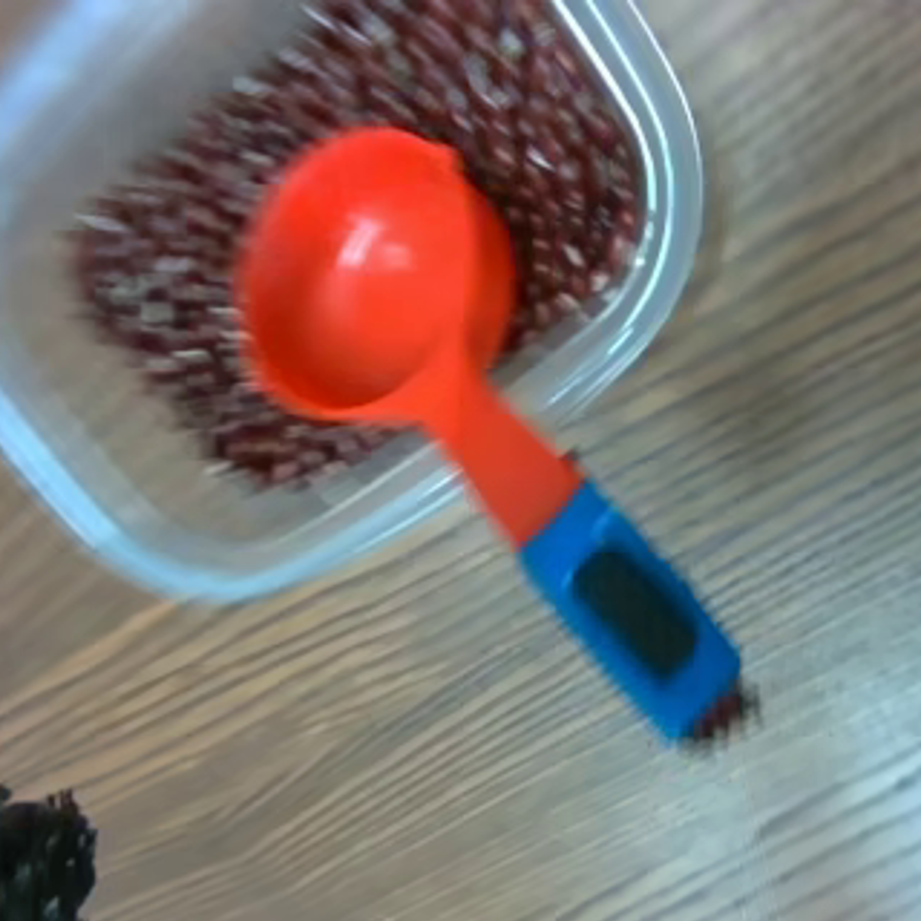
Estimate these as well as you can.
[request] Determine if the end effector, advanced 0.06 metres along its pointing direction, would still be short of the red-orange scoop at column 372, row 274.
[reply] yes
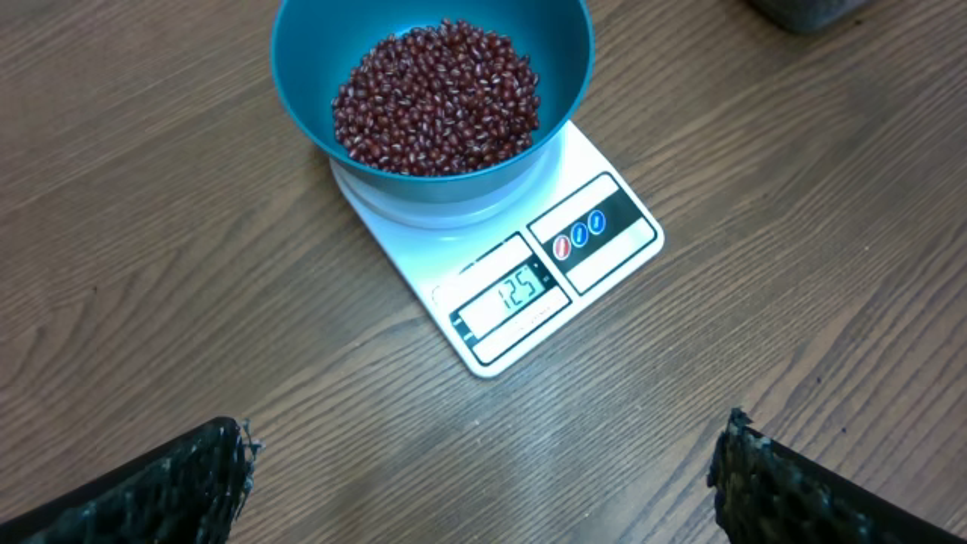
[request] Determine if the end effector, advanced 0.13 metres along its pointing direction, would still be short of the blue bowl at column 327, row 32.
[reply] yes
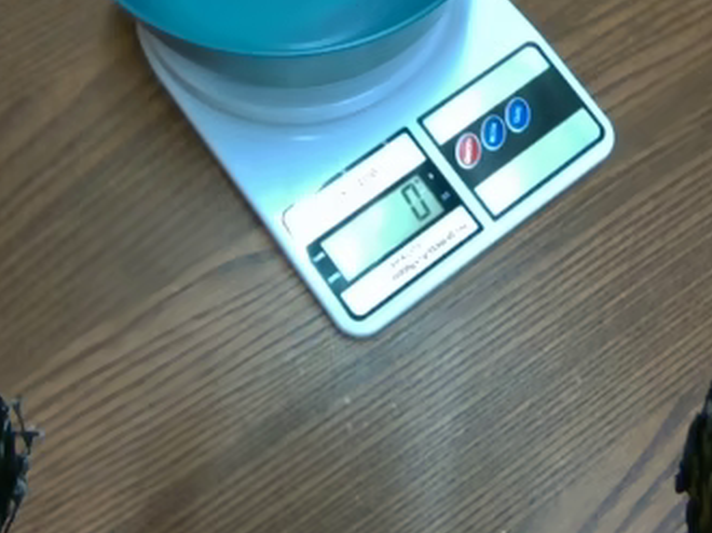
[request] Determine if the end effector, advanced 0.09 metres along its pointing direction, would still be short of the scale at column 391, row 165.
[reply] yes
